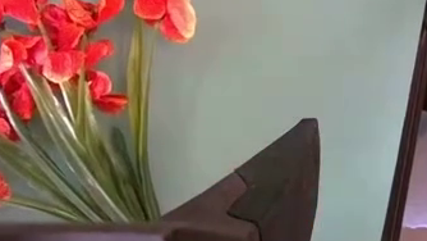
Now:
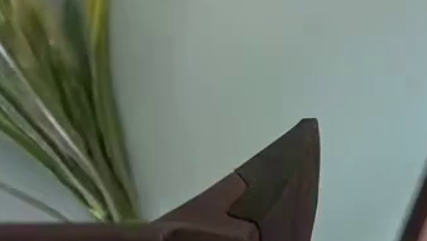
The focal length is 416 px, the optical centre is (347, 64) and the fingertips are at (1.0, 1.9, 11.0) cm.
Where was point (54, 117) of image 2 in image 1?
[121, 212]
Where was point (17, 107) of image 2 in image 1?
[99, 213]
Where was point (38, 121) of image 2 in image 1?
[110, 219]
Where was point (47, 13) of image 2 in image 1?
[105, 140]
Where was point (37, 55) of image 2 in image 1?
[105, 172]
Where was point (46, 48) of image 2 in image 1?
[109, 165]
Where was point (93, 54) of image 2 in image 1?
[141, 164]
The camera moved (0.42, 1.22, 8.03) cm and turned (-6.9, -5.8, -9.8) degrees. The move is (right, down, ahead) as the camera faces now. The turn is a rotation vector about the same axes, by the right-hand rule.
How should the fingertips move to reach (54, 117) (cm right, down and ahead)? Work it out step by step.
In image 1: (121, 212)
Lens distortion: small
With the camera's turn undone = (121, 212) rotated by (6.9, 5.8, 9.8) degrees = (162, 119)
Shift in x = 162 − 54 = 108 px
Pixels from centre = 162 − 347 = -185 px
Depth = (focal length × move right − pixels from centre × move ahead) / shift = (416 × 0.42 − (-185) × 8.03) / 108 = (174.72 − (-1485.55)) / 108 = 1660.27 / 108 = 15.4 cm
Right of the camera ≈ -11.0 cm
Down from the camera ≈ 2.0 cm
From the fingertips = (right, down, depth) − fingertips = (-11.0, 2.0, 15.4) − (1.0, 1.9, 11.0) = (-12.0, 0.1, 4.4) cm
If I closed now, would that point be between the fingertips? no
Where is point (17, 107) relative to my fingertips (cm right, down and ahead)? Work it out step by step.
In image 1: (99, 213)
Lens distortion: small
With the camera's turn undone = (99, 213) rotated by (6.9, 5.8, 9.8) degrees = (143, 116)
Shift in x = 143 − 17 = 126 px
Pixels from centre = 143 − 347 = -204 px
Depth = (focal length × move right − pixels from centre × move ahead) / shift = (416 × 0.42 − (-204) × 8.03) / 126 = (174.72 − (-1638.12)) / 126 = 1812.84 / 126 = 14.4 cm
Right of the camera ≈ -11.6 cm
Down from the camera ≈ 1.5 cm
From the fingertips = (right, down, depth) − fingertips = (-11.6, 1.5, 14.4) − (1.0, 1.9, 11.0) = (-12.6, -0.4, 3.4) cm
If I closed now, would that point be between the fingertips? no
